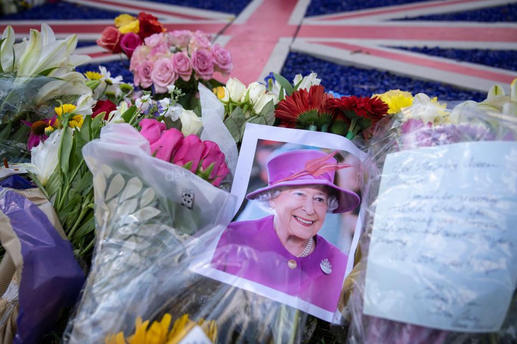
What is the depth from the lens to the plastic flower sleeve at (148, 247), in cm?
65.6
